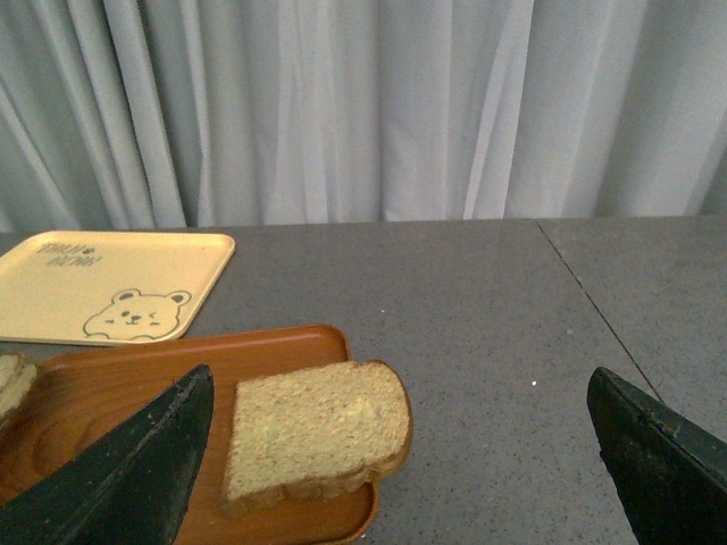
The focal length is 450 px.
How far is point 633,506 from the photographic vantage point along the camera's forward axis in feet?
0.277

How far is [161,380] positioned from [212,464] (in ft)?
0.378

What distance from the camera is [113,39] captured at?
547 millimetres

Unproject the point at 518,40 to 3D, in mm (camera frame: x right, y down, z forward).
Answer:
(182, -280, 527)

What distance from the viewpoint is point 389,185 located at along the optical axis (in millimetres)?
661

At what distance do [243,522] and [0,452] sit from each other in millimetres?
214

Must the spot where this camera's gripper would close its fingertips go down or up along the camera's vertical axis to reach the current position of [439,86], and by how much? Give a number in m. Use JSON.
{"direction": "up", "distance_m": 0.259}

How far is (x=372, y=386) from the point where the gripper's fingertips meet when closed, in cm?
27.7

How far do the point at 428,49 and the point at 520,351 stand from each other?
36.3 centimetres

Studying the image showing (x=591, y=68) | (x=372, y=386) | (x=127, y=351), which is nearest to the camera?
(x=372, y=386)

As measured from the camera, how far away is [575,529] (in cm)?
30.6

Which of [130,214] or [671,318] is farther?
[130,214]

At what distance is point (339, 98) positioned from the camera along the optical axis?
60.4 cm

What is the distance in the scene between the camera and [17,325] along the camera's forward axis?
1.634 feet

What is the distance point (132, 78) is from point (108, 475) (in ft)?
2.056

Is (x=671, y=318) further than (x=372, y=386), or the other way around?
(x=671, y=318)

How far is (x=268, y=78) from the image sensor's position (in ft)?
1.853

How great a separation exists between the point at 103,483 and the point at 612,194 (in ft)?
2.569

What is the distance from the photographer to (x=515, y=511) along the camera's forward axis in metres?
0.317

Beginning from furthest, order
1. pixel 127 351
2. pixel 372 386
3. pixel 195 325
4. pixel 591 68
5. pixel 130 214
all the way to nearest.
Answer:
pixel 130 214, pixel 591 68, pixel 195 325, pixel 127 351, pixel 372 386

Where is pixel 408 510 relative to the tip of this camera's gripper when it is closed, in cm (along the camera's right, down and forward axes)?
(2.4, 14.3, 22.0)

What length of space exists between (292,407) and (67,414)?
20.3cm

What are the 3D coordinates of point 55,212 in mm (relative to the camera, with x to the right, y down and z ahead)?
(-464, -98, 672)

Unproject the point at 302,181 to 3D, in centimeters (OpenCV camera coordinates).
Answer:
(-8.8, -14.0, 65.3)

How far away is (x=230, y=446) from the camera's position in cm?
36.1

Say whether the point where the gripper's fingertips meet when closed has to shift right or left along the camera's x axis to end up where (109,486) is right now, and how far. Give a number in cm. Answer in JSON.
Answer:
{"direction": "left", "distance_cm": 4.5}
